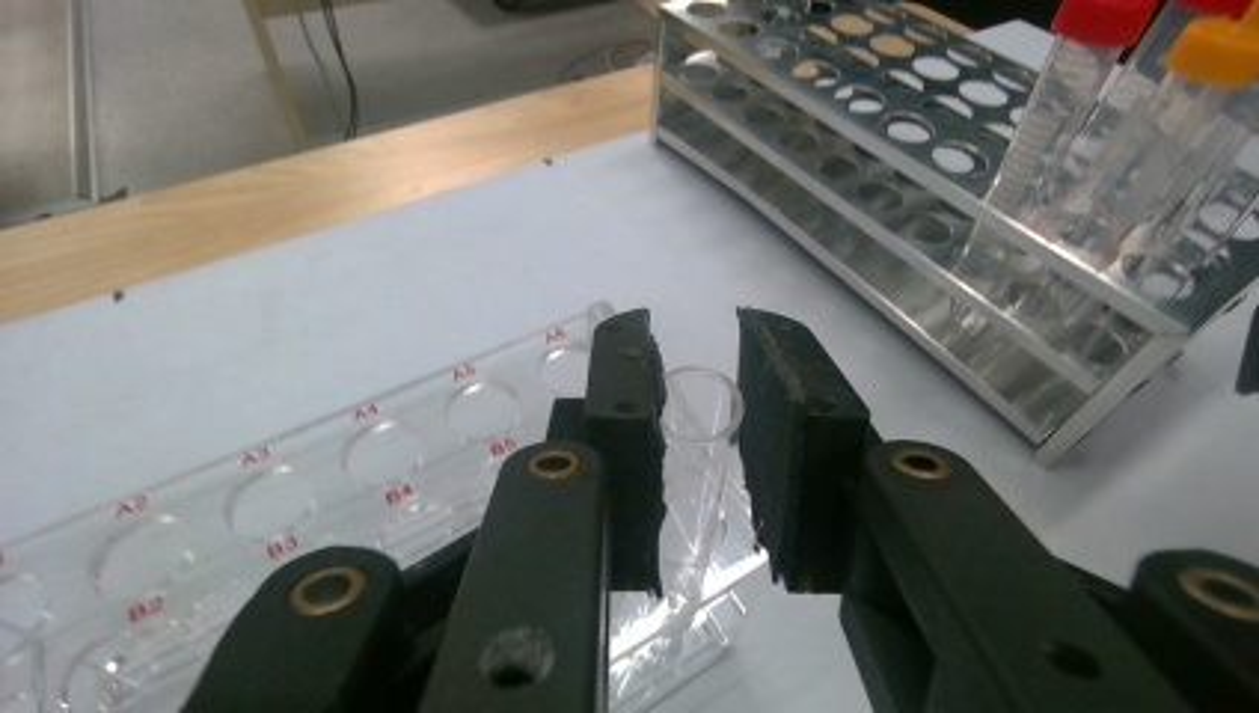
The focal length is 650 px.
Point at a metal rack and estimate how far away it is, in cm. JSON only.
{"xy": [835, 108], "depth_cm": 24.3}
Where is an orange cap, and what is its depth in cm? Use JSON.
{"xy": [1212, 54], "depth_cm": 17.0}
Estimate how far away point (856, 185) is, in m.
0.259
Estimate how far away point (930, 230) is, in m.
0.243
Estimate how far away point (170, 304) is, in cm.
26.2
